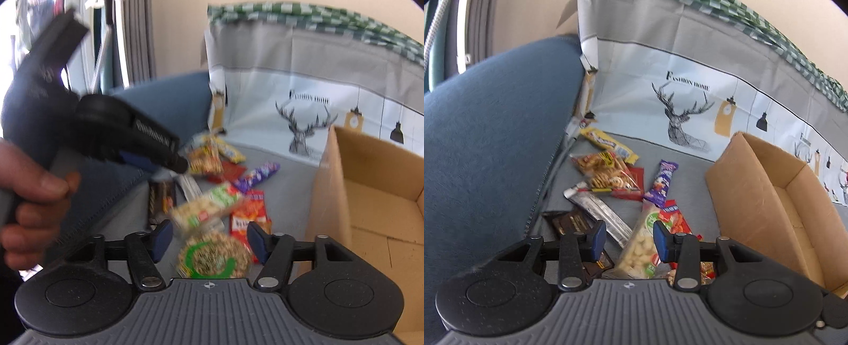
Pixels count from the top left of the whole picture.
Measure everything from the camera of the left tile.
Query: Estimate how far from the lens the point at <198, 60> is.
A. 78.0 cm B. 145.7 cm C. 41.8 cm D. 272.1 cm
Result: A.
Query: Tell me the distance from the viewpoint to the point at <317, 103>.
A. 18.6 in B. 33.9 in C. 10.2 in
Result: A.
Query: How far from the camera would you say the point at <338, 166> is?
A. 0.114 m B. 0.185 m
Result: B.
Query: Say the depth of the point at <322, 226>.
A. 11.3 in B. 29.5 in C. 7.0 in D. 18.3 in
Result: C.
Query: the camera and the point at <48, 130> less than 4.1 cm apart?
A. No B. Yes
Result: A.
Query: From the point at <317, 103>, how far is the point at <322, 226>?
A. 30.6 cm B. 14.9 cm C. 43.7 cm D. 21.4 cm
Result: C.
